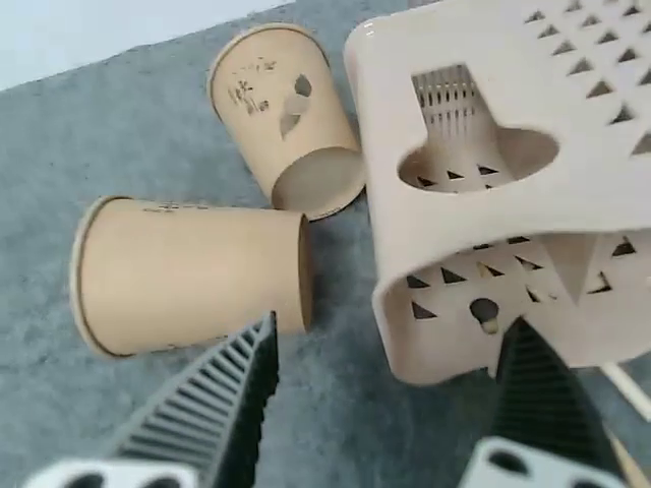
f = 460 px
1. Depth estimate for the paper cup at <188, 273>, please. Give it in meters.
0.176m
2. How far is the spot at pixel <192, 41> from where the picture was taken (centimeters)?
36.6cm
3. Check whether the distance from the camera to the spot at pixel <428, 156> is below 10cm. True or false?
false
